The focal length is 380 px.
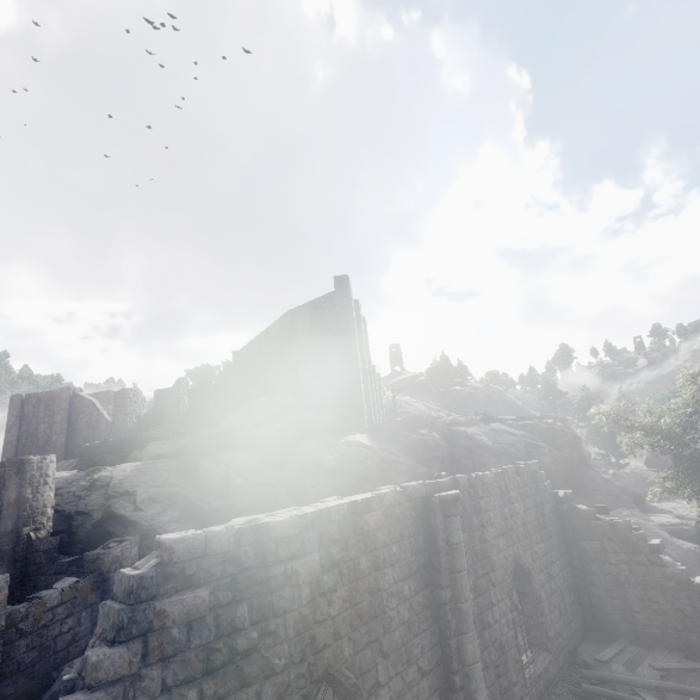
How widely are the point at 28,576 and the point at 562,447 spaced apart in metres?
30.5

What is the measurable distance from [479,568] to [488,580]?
0.53 meters

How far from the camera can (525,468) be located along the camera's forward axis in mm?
15009

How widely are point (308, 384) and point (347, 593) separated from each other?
2252 centimetres

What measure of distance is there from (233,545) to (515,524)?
35.4 feet

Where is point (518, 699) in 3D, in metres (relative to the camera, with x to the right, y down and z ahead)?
(4.77, 9.93, 10.59)

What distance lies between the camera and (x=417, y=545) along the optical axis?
9.60 m

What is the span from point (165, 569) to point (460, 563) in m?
7.21

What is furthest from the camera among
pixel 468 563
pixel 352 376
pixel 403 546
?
pixel 352 376

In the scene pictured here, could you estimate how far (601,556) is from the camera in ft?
49.5

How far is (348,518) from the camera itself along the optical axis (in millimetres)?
8303

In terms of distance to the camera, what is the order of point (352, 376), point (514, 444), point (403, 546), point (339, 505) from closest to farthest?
point (339, 505)
point (403, 546)
point (514, 444)
point (352, 376)

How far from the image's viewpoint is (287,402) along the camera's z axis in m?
24.2

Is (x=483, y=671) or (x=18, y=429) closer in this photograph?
(x=483, y=671)

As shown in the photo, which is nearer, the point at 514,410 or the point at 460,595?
the point at 460,595

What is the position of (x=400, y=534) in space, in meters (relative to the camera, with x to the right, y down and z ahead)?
(1.24, 4.56, 9.26)

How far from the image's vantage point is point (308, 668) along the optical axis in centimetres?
675

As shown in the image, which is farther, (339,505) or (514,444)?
(514,444)

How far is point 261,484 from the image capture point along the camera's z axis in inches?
775

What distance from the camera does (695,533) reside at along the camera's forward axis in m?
23.6

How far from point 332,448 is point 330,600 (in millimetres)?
14211

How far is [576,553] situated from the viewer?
611 inches

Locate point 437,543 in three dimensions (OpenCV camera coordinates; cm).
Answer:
(225, 500, 970)
